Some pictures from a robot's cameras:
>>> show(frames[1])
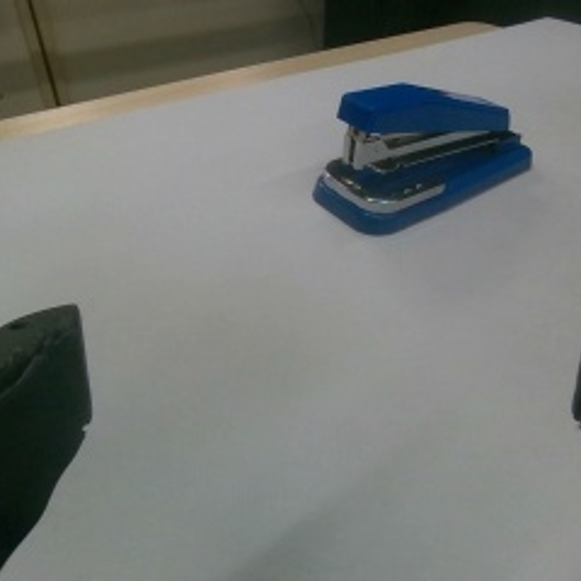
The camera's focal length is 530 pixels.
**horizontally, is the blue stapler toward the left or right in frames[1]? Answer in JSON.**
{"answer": "right"}

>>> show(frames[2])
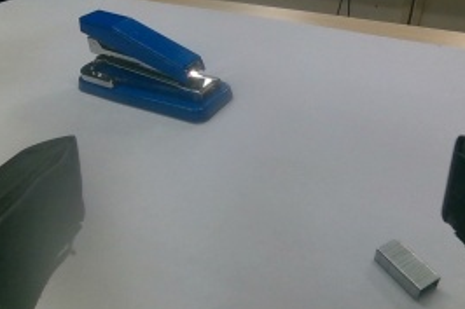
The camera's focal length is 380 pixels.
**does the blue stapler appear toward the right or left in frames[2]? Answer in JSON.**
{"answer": "left"}

